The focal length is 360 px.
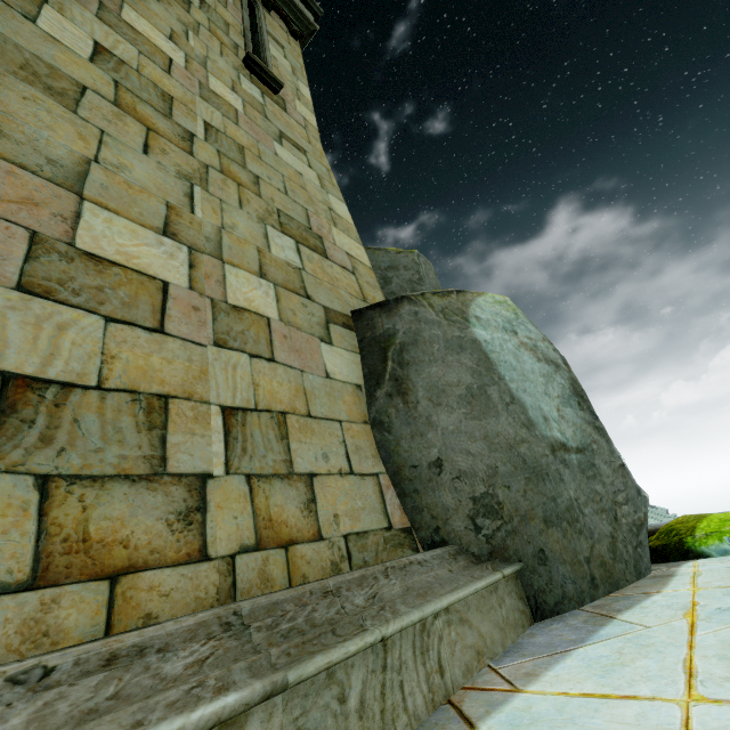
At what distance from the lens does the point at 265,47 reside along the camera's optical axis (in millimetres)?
4859

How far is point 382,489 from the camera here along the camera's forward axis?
221cm

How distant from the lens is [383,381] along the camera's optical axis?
262 cm

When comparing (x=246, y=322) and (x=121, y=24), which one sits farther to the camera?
(x=121, y=24)

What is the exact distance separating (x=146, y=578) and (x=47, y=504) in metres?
0.37

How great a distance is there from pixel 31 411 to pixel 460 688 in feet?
6.25

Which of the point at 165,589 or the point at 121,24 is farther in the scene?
the point at 121,24

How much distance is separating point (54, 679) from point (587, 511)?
3.01 metres

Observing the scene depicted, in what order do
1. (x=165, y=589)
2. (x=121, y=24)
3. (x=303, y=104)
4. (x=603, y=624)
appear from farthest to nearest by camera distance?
(x=303, y=104), (x=121, y=24), (x=603, y=624), (x=165, y=589)

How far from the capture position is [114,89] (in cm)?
229

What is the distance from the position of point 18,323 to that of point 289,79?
5.44 meters

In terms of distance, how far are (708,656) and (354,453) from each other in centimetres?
167

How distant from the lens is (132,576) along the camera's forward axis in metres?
1.13

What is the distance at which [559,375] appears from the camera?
10.2 feet

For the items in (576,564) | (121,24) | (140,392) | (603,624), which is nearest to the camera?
(140,392)

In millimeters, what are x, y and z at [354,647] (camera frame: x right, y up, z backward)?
(-35, -912, -1179)

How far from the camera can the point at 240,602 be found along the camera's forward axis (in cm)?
121

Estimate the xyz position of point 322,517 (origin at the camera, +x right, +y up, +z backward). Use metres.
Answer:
(-0.21, -0.74, -1.78)

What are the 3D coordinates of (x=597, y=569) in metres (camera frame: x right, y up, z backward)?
(1.59, -1.41, -2.51)

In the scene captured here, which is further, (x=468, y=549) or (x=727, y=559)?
(x=727, y=559)

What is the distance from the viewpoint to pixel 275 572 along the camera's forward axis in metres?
1.47

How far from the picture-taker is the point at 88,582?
1051 millimetres

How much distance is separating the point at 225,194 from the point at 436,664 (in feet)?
9.72
